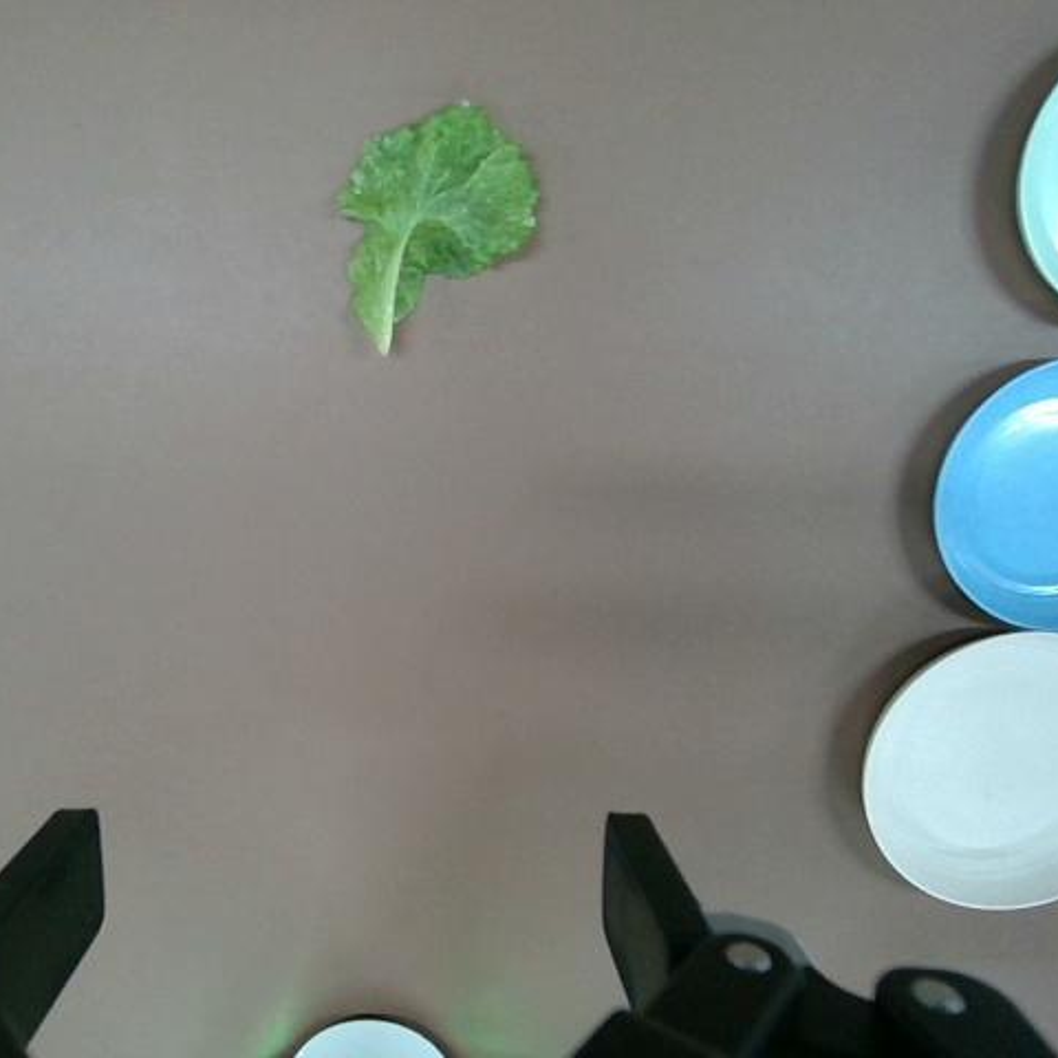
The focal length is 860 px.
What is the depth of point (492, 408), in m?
0.620
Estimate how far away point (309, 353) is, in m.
0.616
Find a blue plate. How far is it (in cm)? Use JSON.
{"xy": [1019, 505], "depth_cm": 61.2}
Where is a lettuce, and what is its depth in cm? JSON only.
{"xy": [439, 192], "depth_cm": 57.7}
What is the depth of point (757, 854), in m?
0.685
